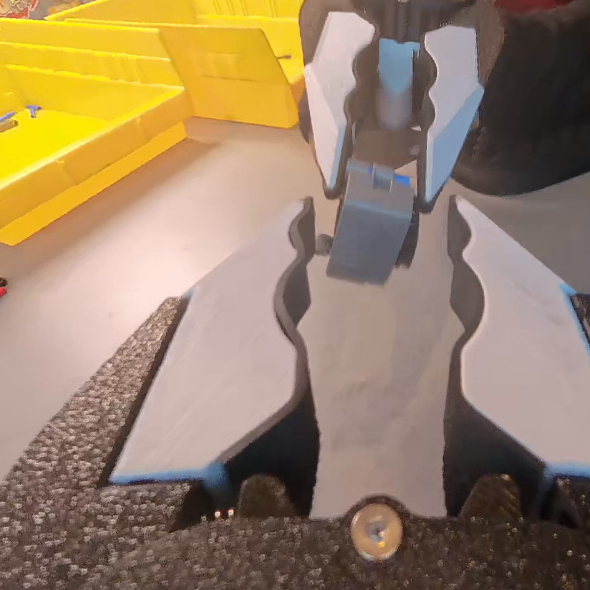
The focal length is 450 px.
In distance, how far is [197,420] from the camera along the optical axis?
76 millimetres

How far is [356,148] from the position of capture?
0.250 metres

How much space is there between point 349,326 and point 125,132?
10.82 inches

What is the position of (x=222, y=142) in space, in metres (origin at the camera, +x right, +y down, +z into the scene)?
(-0.066, -0.157, 0.464)

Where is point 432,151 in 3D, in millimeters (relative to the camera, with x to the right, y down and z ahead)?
(52, -54, 155)

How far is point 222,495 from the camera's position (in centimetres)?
7.1

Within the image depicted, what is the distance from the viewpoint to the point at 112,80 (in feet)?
1.621

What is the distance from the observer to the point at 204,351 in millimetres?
87

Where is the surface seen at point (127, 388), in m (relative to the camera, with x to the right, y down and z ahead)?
(-0.025, 0.015, 0.083)

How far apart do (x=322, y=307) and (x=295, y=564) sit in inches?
8.99

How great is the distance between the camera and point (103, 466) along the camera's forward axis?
73 mm

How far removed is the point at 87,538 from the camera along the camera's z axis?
0.214 feet

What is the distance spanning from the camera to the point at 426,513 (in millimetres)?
188

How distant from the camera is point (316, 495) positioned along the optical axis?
0.681 ft
